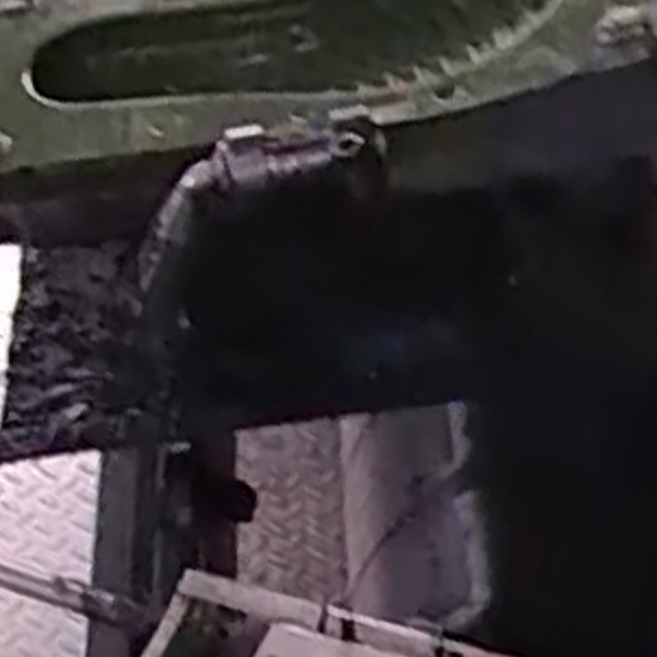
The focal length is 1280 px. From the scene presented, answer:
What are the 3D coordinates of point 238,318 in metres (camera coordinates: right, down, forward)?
(-0.053, -0.005, 0.757)

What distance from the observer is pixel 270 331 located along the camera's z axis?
2.485 ft

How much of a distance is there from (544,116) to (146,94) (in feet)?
0.641

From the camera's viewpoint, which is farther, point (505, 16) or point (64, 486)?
point (64, 486)

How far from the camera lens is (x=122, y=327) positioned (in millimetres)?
763

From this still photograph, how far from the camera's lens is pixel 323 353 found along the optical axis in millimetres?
754

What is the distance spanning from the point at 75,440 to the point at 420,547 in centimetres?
27.0

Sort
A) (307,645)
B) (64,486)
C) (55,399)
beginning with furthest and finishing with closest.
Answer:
1. (64,486)
2. (55,399)
3. (307,645)

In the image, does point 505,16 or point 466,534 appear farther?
point 466,534

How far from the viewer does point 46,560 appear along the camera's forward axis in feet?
4.619

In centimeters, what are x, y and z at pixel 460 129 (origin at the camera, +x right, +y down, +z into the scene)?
(6.2, -9.2, 61.2)

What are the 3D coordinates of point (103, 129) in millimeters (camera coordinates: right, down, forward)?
(-110, -97, 643)

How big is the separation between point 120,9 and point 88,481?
2.751 ft

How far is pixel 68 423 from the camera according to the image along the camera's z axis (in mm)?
698

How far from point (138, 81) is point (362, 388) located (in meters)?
0.195

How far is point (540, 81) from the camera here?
597 mm

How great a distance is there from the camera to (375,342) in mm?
745

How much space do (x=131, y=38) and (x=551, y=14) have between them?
8.62 inches

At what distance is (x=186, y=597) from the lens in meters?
0.463

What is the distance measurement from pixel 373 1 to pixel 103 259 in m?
0.229

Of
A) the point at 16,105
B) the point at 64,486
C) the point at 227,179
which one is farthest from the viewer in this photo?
the point at 64,486

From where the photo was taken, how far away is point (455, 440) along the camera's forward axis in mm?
836

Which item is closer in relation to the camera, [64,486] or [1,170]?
[1,170]
